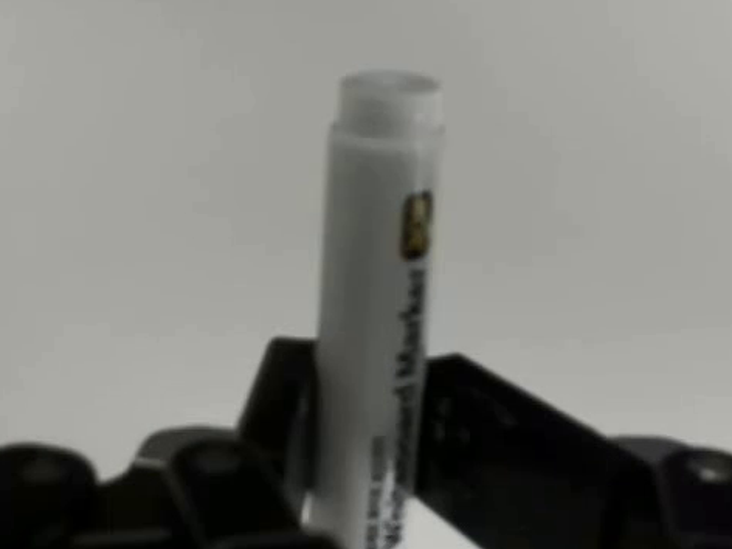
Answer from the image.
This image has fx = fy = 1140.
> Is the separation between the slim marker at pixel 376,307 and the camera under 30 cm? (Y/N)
Y
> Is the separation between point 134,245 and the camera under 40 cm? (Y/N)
Y
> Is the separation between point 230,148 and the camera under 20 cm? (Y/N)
N
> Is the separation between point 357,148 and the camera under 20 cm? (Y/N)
Y
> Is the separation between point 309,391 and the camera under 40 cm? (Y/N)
Y
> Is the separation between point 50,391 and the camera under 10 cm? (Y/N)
N
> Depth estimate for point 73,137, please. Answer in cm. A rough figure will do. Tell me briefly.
34 cm, roughly.
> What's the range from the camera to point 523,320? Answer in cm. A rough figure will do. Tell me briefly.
Roughly 37 cm from the viewpoint.
